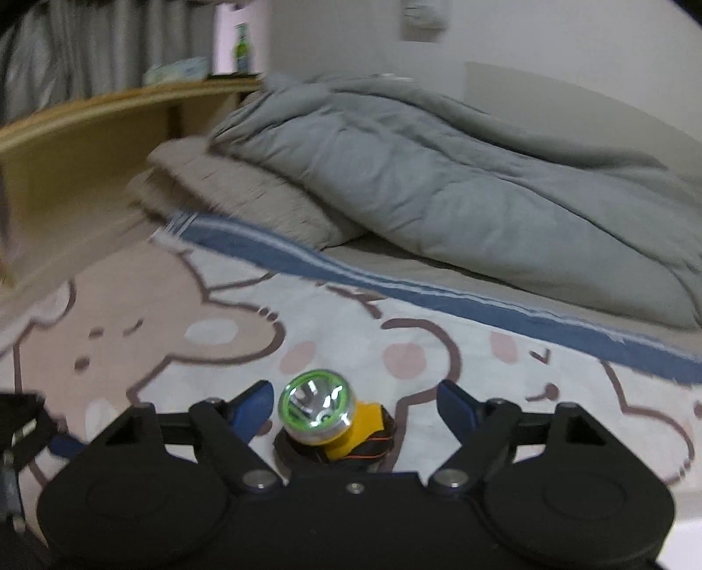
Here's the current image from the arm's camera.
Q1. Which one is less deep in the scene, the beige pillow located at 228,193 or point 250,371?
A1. point 250,371

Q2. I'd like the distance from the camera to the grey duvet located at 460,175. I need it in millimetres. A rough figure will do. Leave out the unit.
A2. 519

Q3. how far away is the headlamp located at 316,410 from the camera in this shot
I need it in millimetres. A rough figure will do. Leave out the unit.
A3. 195

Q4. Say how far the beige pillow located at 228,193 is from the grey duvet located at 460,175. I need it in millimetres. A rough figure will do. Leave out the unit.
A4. 397

